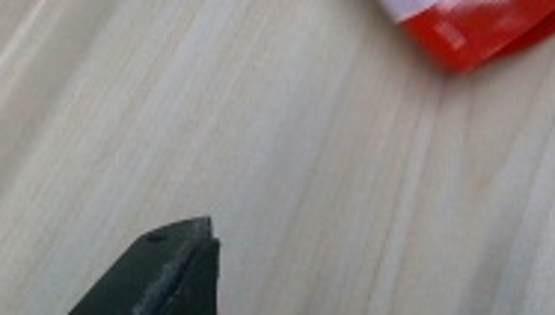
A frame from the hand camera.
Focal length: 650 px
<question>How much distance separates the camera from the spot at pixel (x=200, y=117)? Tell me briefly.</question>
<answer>Somewhere near 15.5 cm.</answer>
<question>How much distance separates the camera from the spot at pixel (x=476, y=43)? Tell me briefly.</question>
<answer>Somewhere near 15.2 cm.</answer>
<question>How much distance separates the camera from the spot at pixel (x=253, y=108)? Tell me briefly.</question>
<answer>Somewhere near 15.6 cm.</answer>
